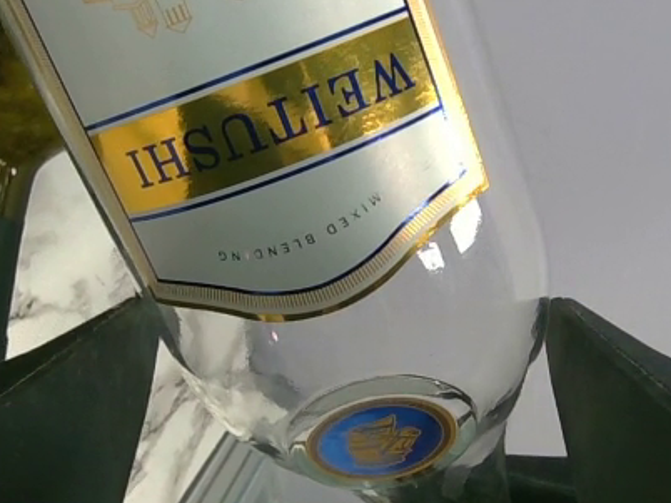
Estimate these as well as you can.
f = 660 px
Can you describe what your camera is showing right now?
A clear glass bottle with a white, gold and blue label appears upside down between two dark gripper fingers, with a white marble-patterned surface and part of another dark object at the left.
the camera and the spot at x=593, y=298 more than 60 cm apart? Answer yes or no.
no
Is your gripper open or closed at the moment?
It's open, with its fingers apart on either side of the bottle.
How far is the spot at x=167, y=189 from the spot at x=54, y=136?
roughly 13.9 cm
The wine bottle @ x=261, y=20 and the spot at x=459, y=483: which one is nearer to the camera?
The wine bottle @ x=261, y=20 is the nearer one.
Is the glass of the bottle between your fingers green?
No, the glass is clear.
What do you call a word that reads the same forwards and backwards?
A palindrome
